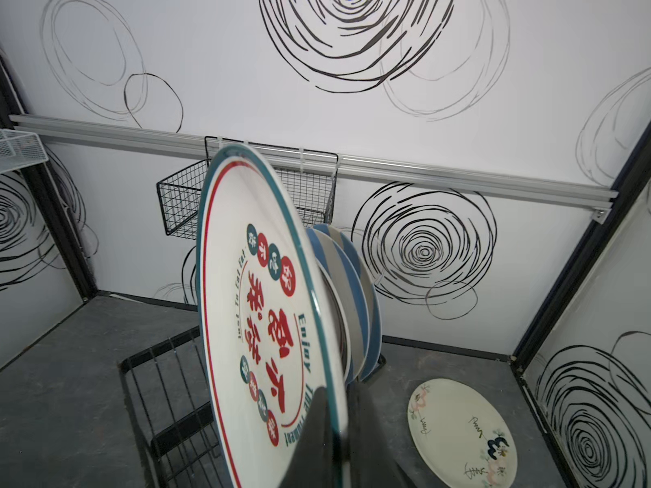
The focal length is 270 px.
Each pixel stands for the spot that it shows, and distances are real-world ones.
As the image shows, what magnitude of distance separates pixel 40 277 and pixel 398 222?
2.844 ft

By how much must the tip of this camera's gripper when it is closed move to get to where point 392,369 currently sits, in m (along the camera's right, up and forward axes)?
(0.155, -0.226, 0.539)

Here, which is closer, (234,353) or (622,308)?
(234,353)

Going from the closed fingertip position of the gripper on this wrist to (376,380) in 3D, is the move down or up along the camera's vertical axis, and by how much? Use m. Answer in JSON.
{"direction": "down", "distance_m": 0.237}

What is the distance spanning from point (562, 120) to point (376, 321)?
47.6 cm

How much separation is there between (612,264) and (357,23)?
62.0cm

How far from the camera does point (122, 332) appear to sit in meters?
0.684

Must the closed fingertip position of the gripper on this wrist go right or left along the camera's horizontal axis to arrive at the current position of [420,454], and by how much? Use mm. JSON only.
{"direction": "right", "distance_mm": 165}

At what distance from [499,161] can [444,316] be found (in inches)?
14.67

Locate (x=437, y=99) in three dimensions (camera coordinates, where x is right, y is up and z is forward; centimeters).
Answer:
(19.7, 23.8, 46.9)

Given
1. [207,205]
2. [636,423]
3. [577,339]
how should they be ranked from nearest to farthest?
1. [207,205]
2. [636,423]
3. [577,339]

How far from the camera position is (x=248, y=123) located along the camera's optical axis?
544 mm

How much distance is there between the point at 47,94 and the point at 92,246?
35.3 centimetres

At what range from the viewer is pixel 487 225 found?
563 millimetres

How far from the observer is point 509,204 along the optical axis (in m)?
0.534

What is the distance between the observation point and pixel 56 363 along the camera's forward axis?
1.992 ft

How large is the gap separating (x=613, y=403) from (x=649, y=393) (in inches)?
2.80

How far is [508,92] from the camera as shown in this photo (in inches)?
17.54

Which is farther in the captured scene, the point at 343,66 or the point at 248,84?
the point at 248,84

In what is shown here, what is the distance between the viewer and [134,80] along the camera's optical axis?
21.52 inches

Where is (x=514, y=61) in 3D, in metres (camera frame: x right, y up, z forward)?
(0.306, 0.277, 0.425)

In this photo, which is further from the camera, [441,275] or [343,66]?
[441,275]

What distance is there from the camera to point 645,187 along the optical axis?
448 mm

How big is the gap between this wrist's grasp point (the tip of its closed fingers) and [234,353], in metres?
0.127

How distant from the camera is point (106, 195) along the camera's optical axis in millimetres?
693

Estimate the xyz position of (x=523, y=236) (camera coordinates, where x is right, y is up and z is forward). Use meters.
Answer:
(0.420, 0.015, 0.558)

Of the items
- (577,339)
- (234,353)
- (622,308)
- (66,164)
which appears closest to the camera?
(234,353)
